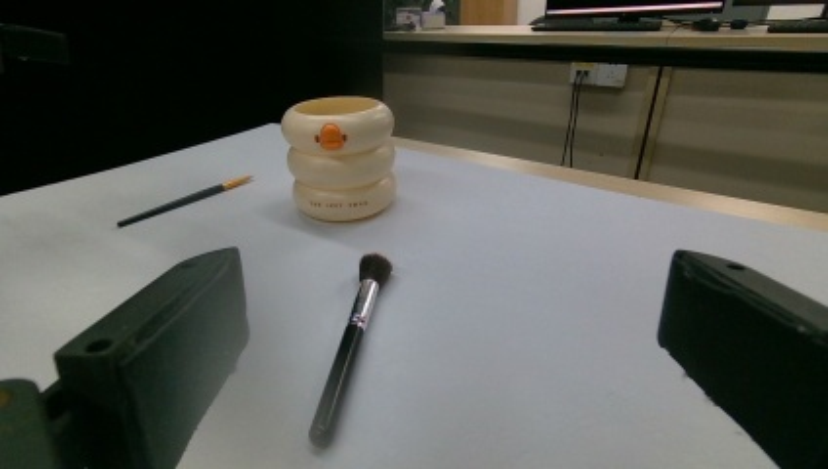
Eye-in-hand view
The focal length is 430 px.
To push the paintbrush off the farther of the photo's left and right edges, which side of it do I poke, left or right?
left

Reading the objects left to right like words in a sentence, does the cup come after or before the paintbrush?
after

